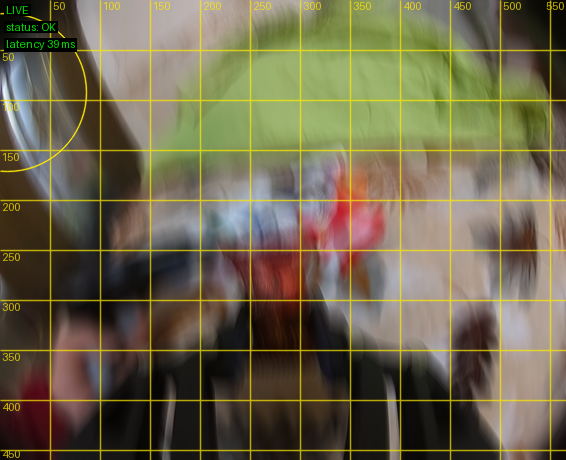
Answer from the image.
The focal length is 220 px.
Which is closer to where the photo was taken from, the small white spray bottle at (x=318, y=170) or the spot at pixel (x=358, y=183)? The spot at pixel (x=358, y=183).
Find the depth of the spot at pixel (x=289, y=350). 4.0in.
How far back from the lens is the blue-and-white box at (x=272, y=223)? 9.6in.
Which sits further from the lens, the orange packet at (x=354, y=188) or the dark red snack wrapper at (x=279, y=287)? The orange packet.
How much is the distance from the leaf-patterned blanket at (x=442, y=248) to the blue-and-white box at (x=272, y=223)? 7.8in.
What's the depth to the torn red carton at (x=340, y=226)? 8.8in.
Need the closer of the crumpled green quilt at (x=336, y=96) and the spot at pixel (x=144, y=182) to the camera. The crumpled green quilt at (x=336, y=96).
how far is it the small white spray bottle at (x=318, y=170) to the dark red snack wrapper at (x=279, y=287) 11.3in.
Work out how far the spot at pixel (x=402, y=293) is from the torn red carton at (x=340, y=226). 3.7in.
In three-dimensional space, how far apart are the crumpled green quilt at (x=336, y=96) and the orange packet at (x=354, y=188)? 11.3in.
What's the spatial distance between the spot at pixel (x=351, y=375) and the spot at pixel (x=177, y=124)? 29.2in.
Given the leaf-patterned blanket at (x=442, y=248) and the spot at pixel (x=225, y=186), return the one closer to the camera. The leaf-patterned blanket at (x=442, y=248).
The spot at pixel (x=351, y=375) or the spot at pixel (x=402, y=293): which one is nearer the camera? The spot at pixel (x=351, y=375).
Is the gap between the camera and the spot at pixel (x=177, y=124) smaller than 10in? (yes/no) No.
